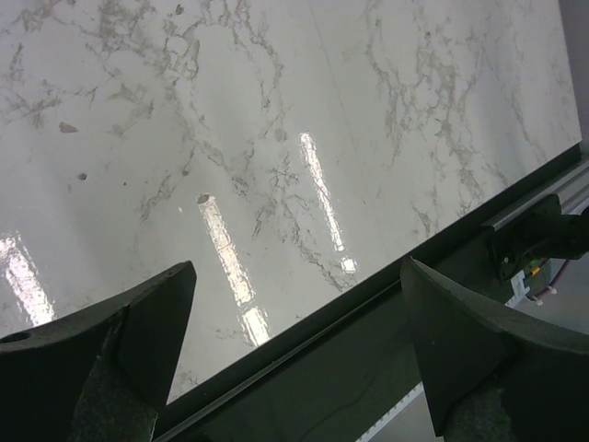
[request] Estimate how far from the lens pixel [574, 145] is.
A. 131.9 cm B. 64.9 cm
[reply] B
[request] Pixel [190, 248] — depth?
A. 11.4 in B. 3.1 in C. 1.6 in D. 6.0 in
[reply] A
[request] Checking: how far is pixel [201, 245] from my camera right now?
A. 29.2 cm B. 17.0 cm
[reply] A
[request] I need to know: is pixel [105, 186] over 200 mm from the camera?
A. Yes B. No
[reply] A
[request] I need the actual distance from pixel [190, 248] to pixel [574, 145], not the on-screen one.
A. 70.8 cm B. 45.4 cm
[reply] A
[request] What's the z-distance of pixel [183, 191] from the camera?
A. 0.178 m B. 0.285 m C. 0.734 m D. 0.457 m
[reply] B
